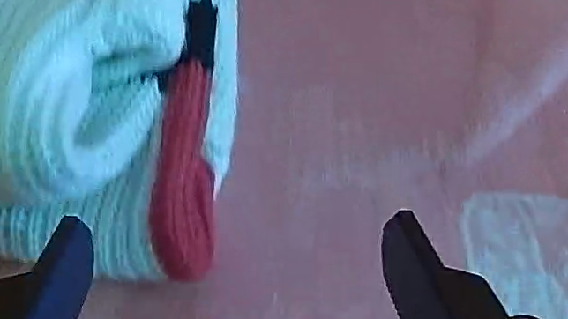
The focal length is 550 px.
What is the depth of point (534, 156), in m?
0.253
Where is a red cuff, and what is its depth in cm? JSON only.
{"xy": [184, 194], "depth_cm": 18.7}
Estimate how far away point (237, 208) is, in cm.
22.8
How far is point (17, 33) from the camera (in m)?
0.191
